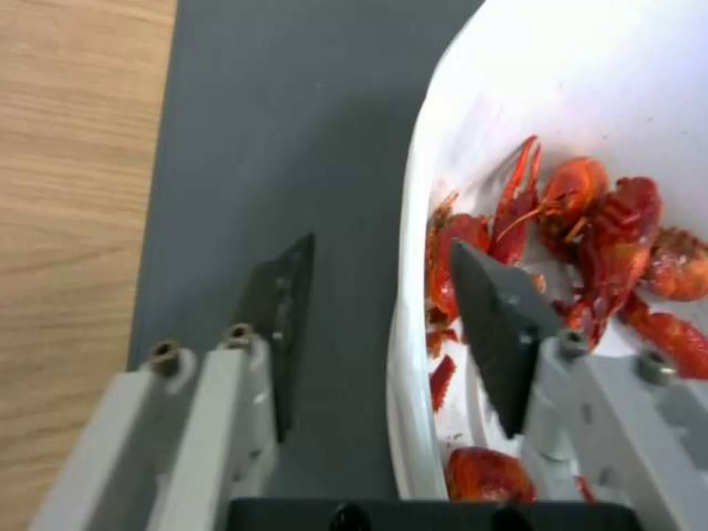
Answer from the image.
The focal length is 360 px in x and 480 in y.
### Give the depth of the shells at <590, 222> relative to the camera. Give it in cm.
Around 17.1 centimeters

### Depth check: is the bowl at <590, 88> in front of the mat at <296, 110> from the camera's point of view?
Yes

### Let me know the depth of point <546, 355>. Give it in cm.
Around 7.9 centimeters

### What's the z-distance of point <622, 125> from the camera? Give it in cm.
Around 17.1 centimeters

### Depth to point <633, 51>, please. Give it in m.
Around 0.154 meters

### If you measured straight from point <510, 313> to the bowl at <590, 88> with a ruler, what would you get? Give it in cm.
Around 12.6 centimeters

